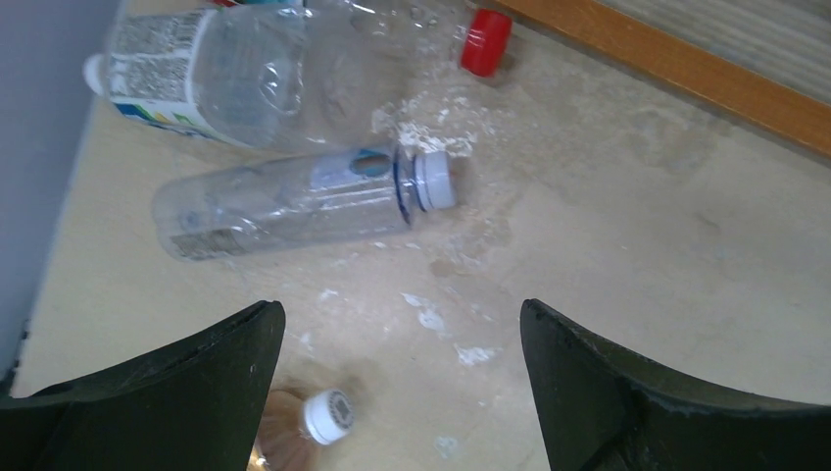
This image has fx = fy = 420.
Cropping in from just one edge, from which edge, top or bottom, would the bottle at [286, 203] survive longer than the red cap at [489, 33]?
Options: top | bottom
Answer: top
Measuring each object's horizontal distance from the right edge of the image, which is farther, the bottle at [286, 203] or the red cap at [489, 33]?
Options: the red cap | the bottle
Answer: the bottle
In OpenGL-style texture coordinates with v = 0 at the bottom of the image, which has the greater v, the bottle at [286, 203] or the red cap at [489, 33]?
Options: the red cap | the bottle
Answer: the red cap
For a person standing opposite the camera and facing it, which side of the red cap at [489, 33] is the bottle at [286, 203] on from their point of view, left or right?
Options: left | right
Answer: right
